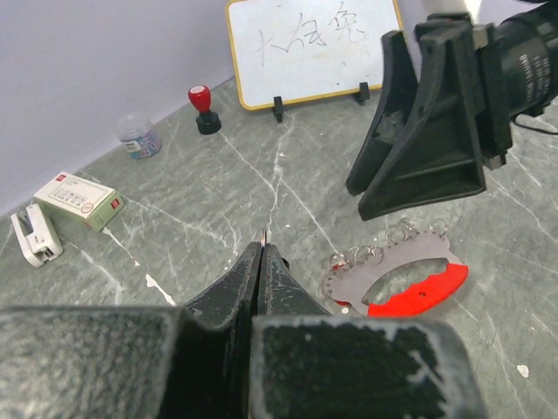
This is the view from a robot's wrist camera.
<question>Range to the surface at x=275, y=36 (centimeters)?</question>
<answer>That's 59.3 cm.</answer>
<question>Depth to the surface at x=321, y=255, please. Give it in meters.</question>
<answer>Roughly 0.400 m from the viewpoint.</answer>
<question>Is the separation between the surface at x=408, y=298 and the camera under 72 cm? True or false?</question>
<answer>true</answer>
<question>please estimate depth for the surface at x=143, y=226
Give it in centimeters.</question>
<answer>The depth is 46.7 cm.</answer>
